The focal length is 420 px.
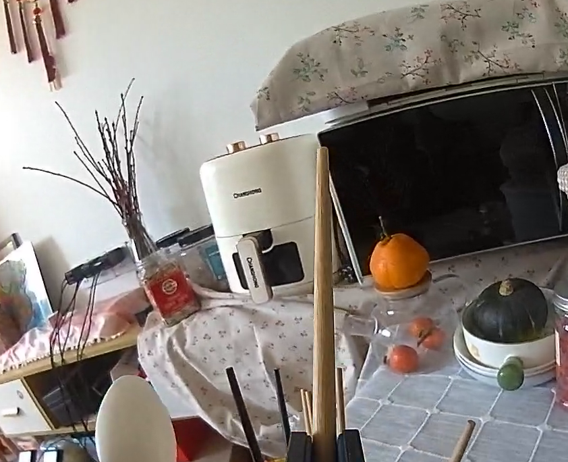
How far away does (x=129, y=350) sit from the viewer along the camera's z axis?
42.59 inches

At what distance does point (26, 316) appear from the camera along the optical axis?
4.096 feet

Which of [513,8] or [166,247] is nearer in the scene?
[513,8]

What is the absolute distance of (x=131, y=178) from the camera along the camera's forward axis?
3.376 ft

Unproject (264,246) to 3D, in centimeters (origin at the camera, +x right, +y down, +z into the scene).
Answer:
(-3.4, 2.6, 72.8)

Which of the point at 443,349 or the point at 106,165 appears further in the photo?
the point at 106,165

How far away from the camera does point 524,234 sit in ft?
1.864

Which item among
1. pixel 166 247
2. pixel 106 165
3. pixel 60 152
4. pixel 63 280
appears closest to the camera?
pixel 166 247

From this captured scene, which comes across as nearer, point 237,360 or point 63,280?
point 237,360

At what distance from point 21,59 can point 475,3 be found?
4.185ft

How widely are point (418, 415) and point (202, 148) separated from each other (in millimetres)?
803

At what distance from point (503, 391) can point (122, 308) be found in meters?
0.883

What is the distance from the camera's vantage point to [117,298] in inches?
41.23

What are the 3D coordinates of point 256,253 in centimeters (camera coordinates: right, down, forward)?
(-4.6, 3.6, 68.2)

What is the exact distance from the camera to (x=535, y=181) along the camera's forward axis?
0.543m

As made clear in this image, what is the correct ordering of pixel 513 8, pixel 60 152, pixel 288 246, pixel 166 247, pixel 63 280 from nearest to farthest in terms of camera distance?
pixel 513 8 → pixel 288 246 → pixel 166 247 → pixel 60 152 → pixel 63 280

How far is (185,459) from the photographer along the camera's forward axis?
3.261ft

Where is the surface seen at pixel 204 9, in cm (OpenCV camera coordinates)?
(-20.3, -56.2, 92.1)

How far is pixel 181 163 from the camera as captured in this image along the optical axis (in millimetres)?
1043

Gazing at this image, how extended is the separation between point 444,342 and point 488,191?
23.9cm

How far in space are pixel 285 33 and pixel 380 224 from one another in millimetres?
549

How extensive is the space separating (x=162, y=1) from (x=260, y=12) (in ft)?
0.898

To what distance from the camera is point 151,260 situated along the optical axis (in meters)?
0.849
